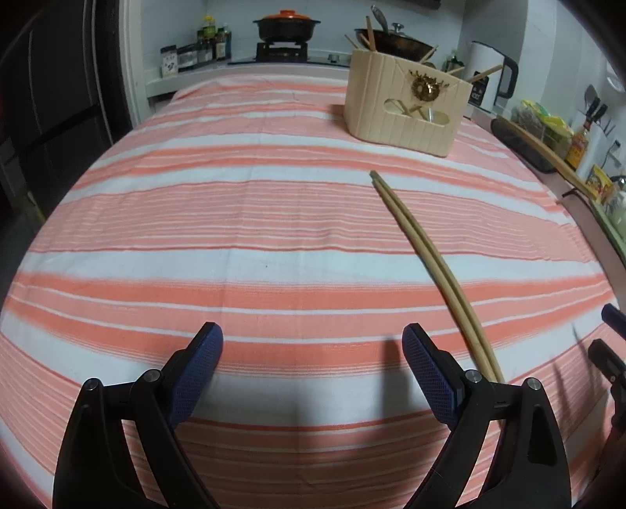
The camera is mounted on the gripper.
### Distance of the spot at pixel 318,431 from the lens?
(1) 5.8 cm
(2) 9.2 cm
2

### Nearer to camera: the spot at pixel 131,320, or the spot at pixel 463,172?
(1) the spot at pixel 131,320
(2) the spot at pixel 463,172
1

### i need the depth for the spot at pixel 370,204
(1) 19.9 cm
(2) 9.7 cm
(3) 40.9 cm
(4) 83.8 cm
1

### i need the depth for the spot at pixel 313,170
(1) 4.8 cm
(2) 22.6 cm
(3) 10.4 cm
2

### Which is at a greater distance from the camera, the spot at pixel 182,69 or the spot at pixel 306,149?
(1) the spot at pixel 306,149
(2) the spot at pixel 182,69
2

